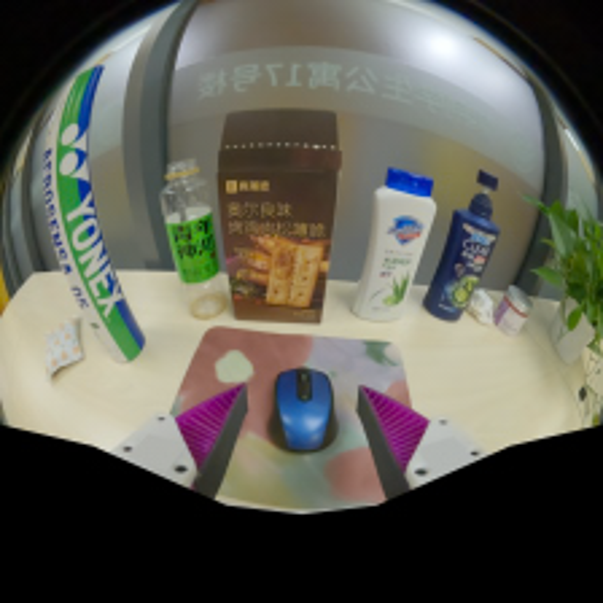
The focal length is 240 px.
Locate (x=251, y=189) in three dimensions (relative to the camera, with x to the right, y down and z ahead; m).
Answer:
(-0.048, -0.106, 0.204)

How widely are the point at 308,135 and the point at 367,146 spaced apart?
0.781 ft

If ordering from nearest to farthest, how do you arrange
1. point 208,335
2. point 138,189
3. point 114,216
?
point 208,335 → point 138,189 → point 114,216

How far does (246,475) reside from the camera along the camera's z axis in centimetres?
16.0

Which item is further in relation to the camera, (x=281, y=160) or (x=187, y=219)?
(x=187, y=219)

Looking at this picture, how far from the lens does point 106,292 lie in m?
0.190

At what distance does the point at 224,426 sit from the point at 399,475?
84 millimetres

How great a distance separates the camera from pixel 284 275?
0.876 ft

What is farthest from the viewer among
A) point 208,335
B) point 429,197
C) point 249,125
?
point 208,335

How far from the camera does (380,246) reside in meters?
0.256

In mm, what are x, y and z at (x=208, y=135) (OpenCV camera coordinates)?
(-175, -310, 334)

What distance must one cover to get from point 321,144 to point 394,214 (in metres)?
0.108

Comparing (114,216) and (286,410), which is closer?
(286,410)

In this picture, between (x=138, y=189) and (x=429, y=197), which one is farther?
(x=138, y=189)

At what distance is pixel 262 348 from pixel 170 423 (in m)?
0.191

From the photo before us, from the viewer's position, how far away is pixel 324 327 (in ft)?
1.026

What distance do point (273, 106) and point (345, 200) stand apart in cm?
22.9

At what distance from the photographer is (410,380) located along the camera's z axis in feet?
0.806

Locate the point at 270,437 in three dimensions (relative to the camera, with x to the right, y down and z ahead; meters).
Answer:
(-0.029, 0.128, 0.193)

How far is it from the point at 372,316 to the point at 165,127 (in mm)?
524

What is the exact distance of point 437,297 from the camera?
318mm

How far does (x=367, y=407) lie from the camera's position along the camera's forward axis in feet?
0.411

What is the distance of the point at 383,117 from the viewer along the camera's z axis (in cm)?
29.9
